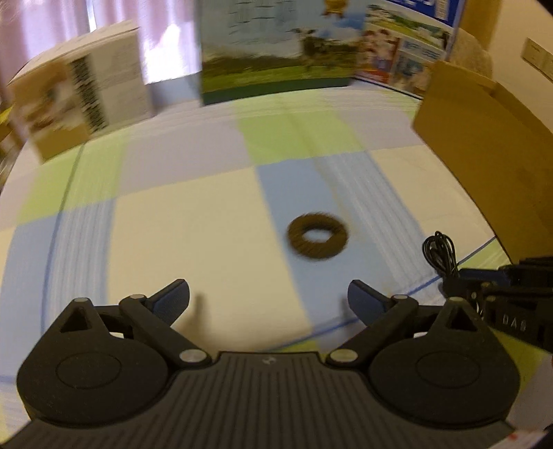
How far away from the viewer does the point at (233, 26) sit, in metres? Looks like 0.255 m.
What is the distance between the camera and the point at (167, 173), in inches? About 9.8 in from the camera.
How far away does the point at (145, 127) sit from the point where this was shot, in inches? Depth: 11.7 in.
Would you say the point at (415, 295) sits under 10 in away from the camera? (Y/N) Y
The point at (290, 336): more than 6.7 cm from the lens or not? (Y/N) Y
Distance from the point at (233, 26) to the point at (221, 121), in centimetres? Best guess: 12.9 cm.
